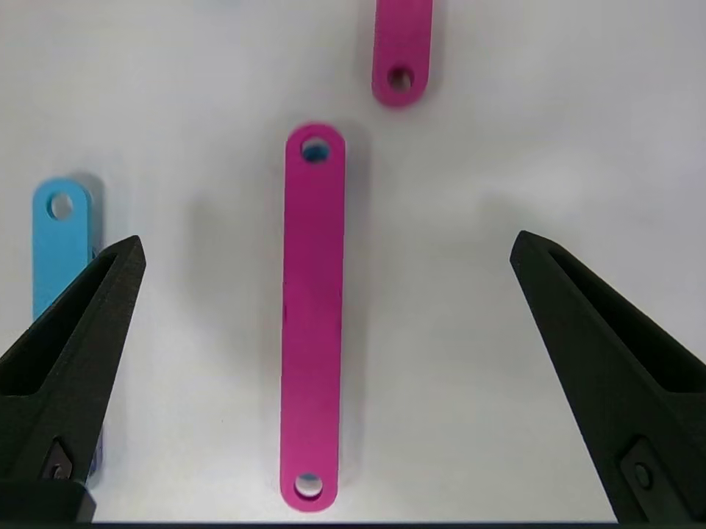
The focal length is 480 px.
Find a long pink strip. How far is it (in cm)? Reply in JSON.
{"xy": [413, 24], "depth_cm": 15.6}
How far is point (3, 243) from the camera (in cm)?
17.8
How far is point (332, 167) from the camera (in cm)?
15.6
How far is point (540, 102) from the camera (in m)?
0.16
